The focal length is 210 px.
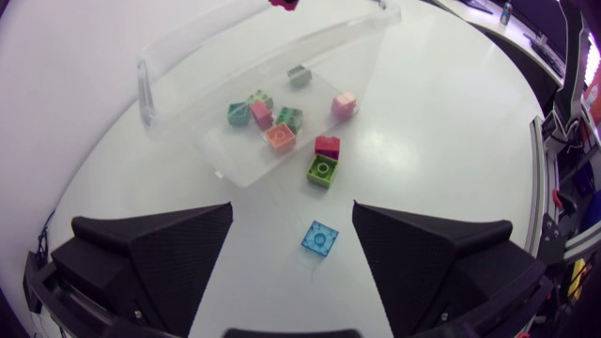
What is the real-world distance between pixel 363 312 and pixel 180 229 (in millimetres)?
233

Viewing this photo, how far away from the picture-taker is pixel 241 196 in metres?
0.278

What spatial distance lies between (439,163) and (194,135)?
32.0cm

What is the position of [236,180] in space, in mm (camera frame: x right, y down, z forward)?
(-70, 35, 260)

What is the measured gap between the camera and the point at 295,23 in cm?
30.6

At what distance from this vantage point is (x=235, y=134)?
0.627ft

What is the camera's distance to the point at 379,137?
300 millimetres

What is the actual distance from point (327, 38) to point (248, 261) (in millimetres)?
251

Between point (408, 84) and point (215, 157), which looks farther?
point (408, 84)

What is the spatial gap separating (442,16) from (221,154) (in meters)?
0.925

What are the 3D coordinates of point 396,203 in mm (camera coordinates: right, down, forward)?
(136, 65, 247)

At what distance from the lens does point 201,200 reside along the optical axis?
0.281 metres

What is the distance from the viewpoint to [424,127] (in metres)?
0.300

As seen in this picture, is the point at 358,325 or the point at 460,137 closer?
the point at 358,325

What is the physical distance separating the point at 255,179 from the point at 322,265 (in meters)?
0.141

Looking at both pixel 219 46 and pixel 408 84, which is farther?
pixel 408 84

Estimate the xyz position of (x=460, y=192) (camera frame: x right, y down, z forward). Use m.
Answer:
(0.248, 0.057, 0.237)

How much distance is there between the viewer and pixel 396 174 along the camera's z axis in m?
0.267

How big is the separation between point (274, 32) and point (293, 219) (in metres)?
0.278

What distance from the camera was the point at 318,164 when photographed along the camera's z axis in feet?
0.867

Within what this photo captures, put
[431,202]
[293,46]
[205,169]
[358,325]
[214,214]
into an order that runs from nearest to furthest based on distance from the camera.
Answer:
[214,214]
[293,46]
[358,325]
[431,202]
[205,169]

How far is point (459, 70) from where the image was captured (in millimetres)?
370

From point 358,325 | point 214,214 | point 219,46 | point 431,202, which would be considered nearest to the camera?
point 214,214
